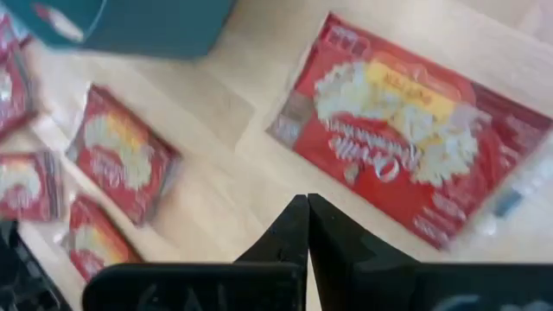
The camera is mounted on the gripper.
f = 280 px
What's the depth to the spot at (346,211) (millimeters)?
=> 226mm.
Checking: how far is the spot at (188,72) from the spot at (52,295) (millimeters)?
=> 405mm.
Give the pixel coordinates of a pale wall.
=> Can't see any pale wall.
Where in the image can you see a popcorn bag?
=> (415,130)
